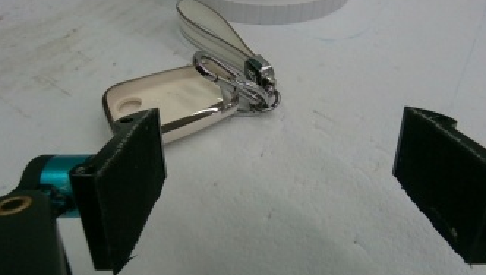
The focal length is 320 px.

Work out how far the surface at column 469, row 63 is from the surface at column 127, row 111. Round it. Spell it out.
nine inches
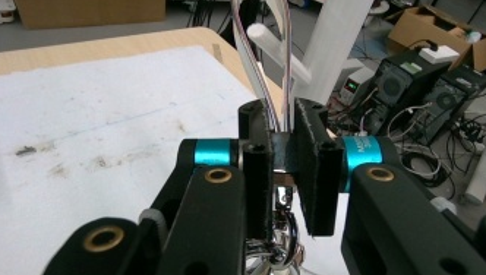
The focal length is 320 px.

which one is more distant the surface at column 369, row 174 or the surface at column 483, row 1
the surface at column 483, row 1
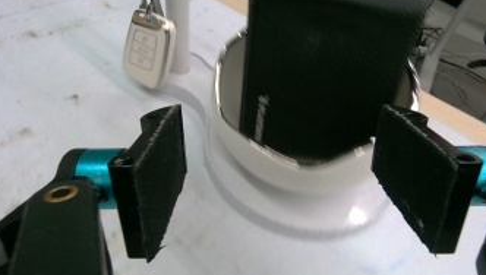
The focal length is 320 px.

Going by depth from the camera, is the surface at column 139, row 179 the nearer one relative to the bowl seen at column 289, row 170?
yes
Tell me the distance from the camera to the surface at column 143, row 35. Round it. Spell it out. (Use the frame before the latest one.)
twenty-two inches
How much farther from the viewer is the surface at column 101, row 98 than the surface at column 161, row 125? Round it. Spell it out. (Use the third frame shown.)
eight inches
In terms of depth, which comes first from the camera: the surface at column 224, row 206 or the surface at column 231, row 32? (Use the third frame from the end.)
the surface at column 224, row 206
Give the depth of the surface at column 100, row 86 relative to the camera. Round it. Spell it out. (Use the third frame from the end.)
seven inches
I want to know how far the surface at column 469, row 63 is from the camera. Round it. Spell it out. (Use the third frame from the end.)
eight inches
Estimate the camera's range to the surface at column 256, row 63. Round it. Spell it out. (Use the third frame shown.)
eight inches
